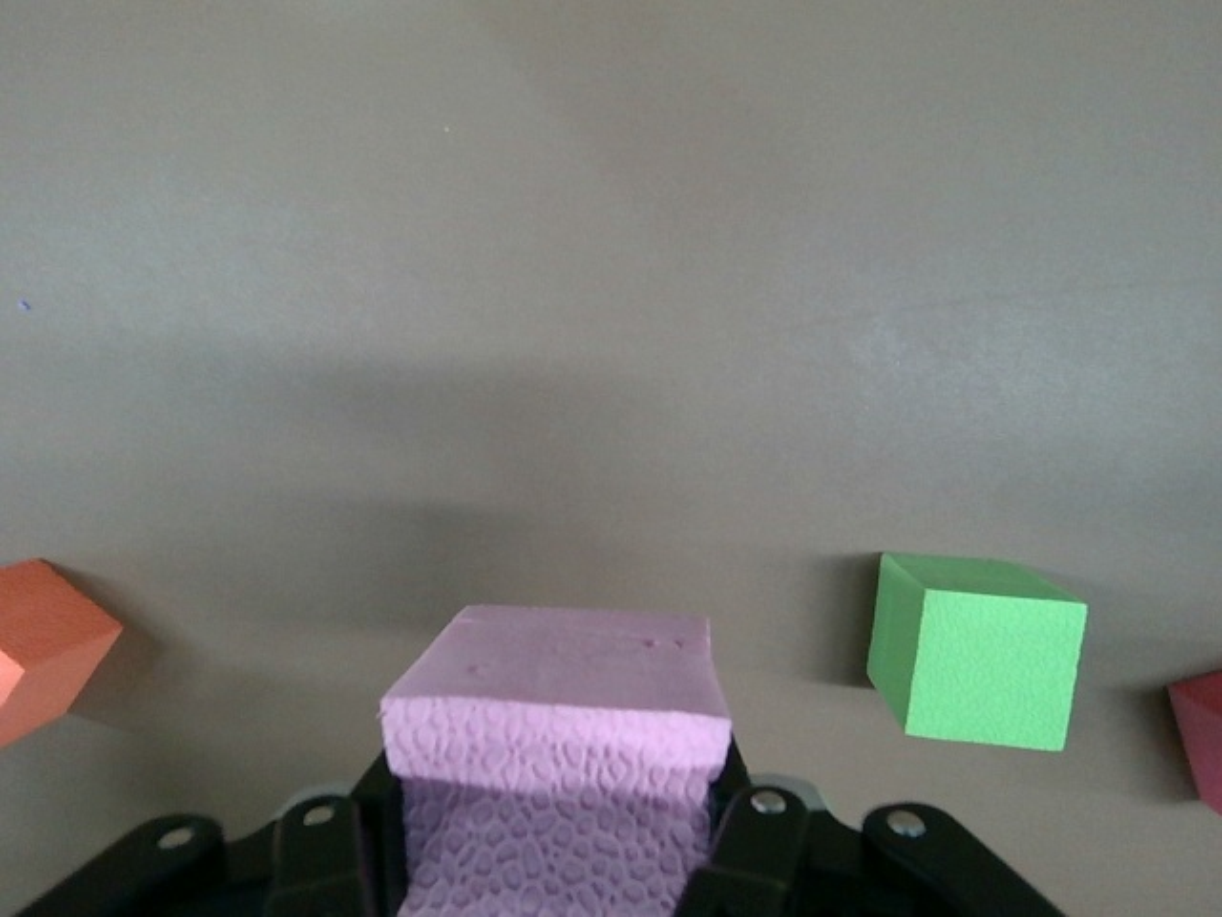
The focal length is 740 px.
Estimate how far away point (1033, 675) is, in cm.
28.3
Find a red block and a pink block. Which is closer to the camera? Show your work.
Red block: at (58, 635), depth: about 35.3 cm
Pink block: at (558, 736), depth: about 12.3 cm
Comparison: 12.3 < 35.3
Closer: pink block
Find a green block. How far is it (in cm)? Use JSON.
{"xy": [978, 639], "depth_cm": 28.4}
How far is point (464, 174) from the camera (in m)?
0.340
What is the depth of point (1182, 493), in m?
0.324
